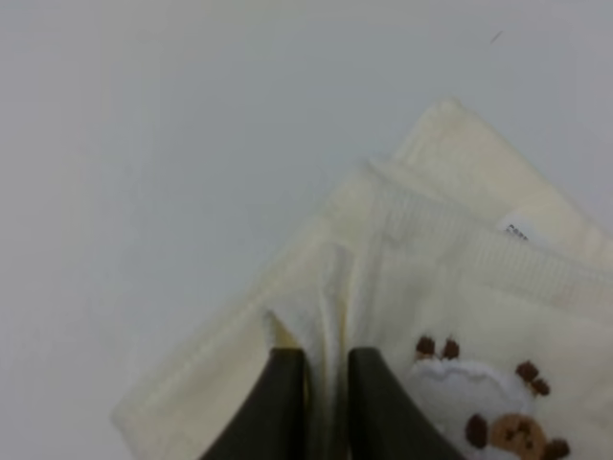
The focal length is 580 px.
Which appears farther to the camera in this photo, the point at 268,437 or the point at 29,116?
the point at 29,116

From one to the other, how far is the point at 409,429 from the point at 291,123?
0.415 feet

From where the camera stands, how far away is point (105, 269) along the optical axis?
18.1cm

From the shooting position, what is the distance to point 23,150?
0.612 feet

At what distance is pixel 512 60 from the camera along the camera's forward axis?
7.81 inches

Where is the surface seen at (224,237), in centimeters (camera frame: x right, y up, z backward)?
(-2.7, -0.2, -18.4)

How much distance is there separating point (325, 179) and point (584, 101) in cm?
9.0

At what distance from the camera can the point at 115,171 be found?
0.19 metres

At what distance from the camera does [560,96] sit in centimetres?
19.6

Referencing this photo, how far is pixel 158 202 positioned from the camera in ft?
0.61

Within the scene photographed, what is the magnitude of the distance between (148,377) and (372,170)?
0.09 m

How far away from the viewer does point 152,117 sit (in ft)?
0.63

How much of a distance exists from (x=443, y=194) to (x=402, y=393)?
0.10m

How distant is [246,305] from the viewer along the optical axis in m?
0.18

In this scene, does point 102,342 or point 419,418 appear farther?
point 102,342

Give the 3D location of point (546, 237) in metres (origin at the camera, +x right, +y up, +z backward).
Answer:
(0.072, -0.002, -0.178)

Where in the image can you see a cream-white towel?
(412, 288)

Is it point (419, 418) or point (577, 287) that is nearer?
point (419, 418)
